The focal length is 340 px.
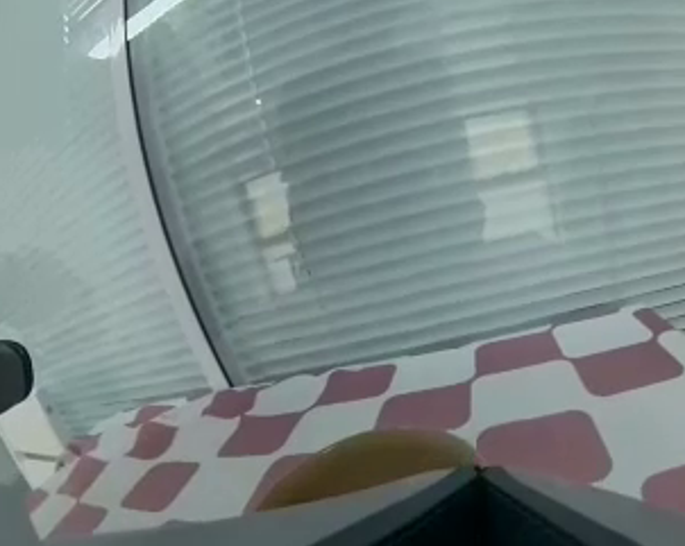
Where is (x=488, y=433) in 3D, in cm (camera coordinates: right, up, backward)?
(9.4, -11.3, -20.6)

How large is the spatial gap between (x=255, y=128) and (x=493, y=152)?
0.265 metres

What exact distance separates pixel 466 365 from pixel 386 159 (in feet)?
0.746

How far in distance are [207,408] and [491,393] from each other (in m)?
0.346

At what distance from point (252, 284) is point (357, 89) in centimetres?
25.6

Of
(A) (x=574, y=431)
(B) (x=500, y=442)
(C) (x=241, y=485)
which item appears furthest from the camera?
(C) (x=241, y=485)

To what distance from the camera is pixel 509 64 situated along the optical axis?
0.292 metres

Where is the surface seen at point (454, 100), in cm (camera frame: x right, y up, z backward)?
(10.1, 17.8, -32.1)

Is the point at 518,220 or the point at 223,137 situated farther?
the point at 223,137

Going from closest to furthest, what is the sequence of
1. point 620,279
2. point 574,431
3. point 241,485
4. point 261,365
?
point 574,431
point 241,485
point 620,279
point 261,365

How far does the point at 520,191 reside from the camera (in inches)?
12.51

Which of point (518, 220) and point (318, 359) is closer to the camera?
point (518, 220)

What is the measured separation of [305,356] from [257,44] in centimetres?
37.3

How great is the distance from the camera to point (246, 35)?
1.255 ft

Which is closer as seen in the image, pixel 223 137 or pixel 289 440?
pixel 289 440

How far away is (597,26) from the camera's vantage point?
246 millimetres

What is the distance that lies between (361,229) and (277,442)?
0.230 meters

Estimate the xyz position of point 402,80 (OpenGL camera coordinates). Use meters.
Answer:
(0.049, 0.198, -0.335)

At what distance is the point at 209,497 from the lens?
0.867 ft

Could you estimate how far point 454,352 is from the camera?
0.339 meters

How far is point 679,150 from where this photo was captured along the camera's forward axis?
23.8 cm

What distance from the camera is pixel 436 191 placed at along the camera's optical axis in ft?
1.148

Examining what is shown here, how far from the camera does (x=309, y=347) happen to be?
45.2cm
